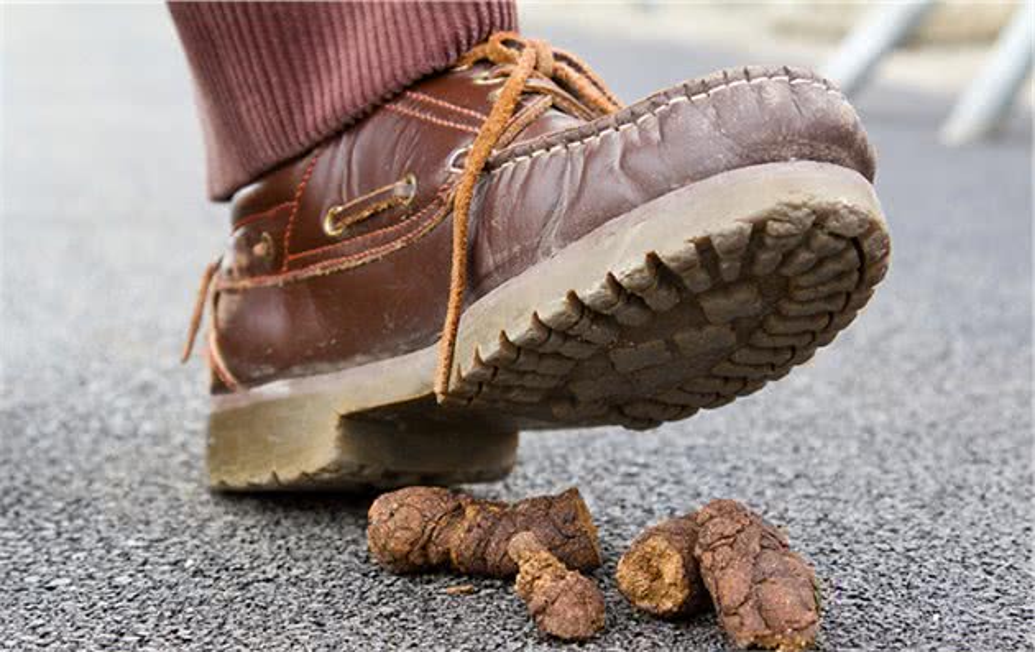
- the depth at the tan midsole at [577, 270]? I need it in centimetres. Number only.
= 80.5
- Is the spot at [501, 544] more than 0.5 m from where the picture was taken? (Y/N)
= Y.
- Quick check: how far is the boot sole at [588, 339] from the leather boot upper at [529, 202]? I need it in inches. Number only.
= 2.6
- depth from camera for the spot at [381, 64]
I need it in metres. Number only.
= 0.918
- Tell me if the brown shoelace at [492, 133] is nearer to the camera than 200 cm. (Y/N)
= Y.
